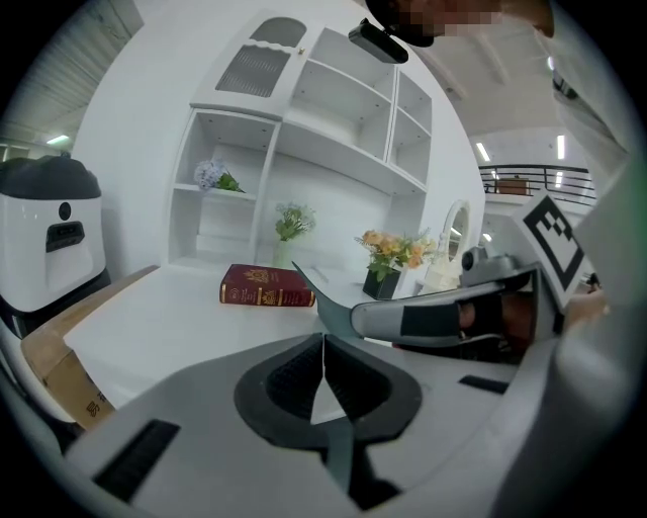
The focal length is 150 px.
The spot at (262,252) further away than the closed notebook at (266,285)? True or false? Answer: true
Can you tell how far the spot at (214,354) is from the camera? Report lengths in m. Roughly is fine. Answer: around 0.17 m
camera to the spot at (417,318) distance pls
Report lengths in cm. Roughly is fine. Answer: around 8 cm
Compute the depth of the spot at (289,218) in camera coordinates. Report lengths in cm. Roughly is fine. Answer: around 54 cm
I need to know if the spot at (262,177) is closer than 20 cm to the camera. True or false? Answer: false
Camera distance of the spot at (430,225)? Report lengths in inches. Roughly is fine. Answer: around 41 in
